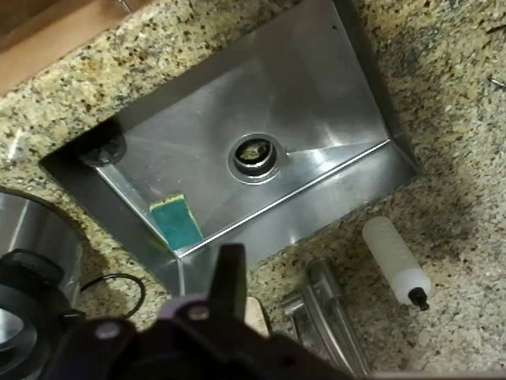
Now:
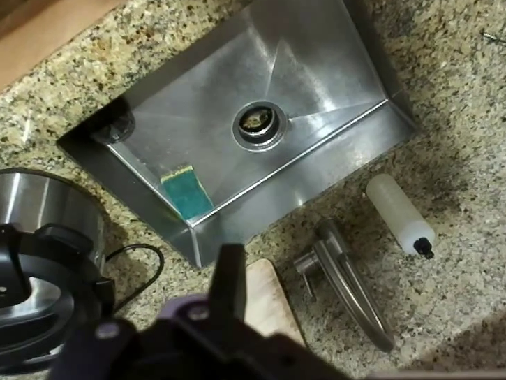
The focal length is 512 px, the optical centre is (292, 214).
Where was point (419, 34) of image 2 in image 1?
[424, 76]
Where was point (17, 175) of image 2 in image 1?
out of view
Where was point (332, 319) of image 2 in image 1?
hidden
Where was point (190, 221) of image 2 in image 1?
[177, 252]
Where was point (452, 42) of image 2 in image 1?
[458, 86]
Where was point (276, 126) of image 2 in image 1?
[273, 160]
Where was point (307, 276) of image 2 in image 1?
[295, 319]
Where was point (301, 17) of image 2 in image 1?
[305, 50]
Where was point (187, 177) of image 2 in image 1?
[177, 205]
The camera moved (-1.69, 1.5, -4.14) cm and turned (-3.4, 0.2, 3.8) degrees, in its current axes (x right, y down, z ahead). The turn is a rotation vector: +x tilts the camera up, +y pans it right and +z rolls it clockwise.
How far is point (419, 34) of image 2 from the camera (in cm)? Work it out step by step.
Match in image 1: (424, 76)
Lens distortion: small
Without the rotation = (424, 76) rotated by (3.4, -0.2, -3.8) degrees = (414, 34)
Parallax in x = 414 - 419 = -5 px, too small to triangulate
Depth by eye ~ 83.6 cm
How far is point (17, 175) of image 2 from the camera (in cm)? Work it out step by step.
Match in image 1: out of view, so can't triangulate
Depth by eye ~ 74.1 cm
